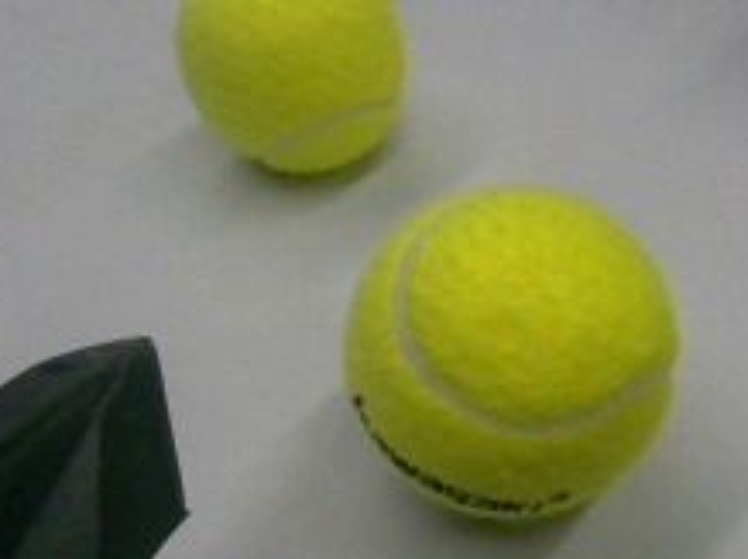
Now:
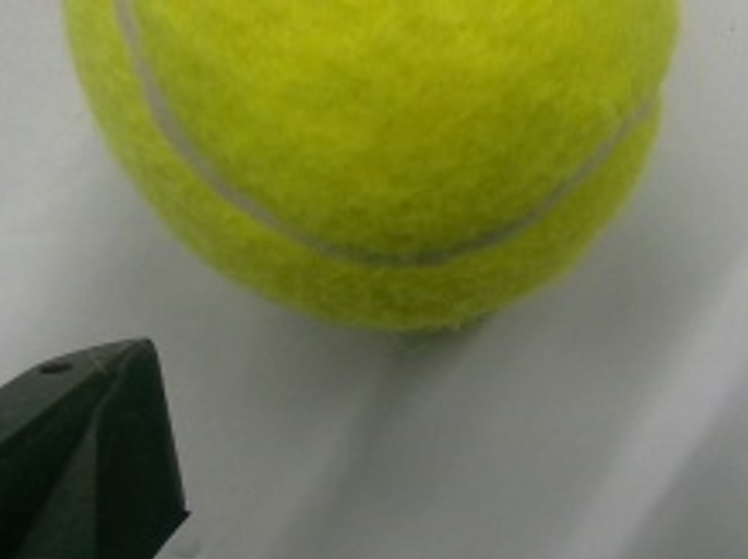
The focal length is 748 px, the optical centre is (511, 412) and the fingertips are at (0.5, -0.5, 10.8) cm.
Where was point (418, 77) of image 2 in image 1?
[544, 319]
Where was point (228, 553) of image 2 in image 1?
out of view
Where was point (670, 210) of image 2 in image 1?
[687, 490]
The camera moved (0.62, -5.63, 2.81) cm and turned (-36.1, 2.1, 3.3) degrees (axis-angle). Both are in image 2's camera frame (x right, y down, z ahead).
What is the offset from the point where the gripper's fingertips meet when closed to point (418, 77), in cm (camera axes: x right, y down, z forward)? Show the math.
Same point in image 1: (544, 319)
Lens distortion: small
Corrected for the turn = (544, 319) rotated by (36.1, -2.1, -3.3) degrees = (498, -291)
Parallax in y = -291 − 77 = -368 px
Pixels from centre = -291 − 412 = -703 px
Depth = (focal length × move down − pixels from centre × move ahead) / parallax = (748 × (-5.63) − (-703) × 2.81) / (-368) = (-4211.24 − (-1975.43)) / (-368) = -2235.81 / (-368) = 6.1 cm
Right of the camera = (x − centre x) × depth / focal length = (418 − 511) × 6.1 / 748 = -0.8 cm
Down from the camera = (y − centre y) × depth / focal length = (77 − 412) × 6.1 / 748 = -2.7 cm
From the fingertips = (right, down, depth) − fingertips = (-0.8, -2.7, 6.1) − (0.5, -0.5, 10.8) = (-1.3, -2.2, -4.7) cm
Is that point where the fingertips would close? no
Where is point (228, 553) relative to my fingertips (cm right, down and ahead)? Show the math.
Same point in image 1: out of view, so can't triangulate
Estimated depth ≈ 12.0 cm
Right of the camera = (x − centre x) × depth / focal length = (228 − 511) × 12.0 / 748 = -4.5 cm
Down from the camera = (y − centre y) × depth / focal length = (553 − 412) × 12.0 / 748 = 2.3 cm
From the fingertips = (right, down, depth) − fingertips = (-4.5, 2.3, 12.0) − (0.5, -0.5, 10.8) = (-5.0, 2.8, 1.2) cm
Is that point where the fingertips would close? no
